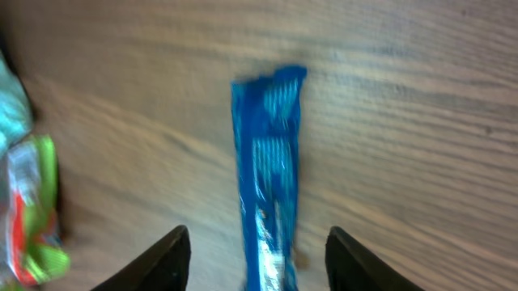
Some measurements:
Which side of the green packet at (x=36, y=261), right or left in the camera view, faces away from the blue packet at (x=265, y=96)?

left

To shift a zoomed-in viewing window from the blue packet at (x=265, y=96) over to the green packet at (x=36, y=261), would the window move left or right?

left

